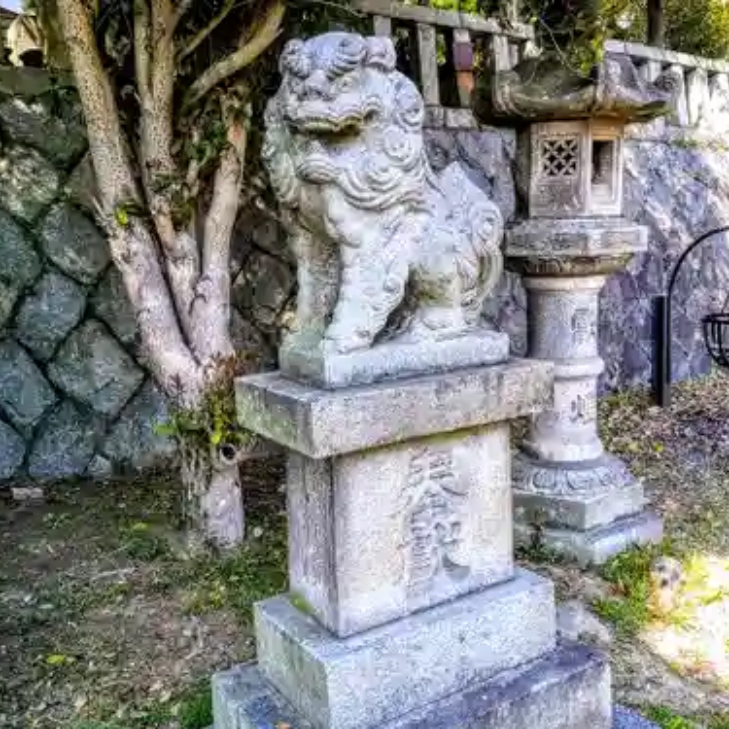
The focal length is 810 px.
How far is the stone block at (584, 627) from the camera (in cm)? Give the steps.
Edges: (556, 618), (611, 631)
Actual size ~ 24.4 cm
Apparent size = sqrt((611 - 556)**2 + (631 - 618)**2) = 57 px
Depth = focal length * actual size / apparent size = 810 * 24.4 / 57 = 346.7 cm
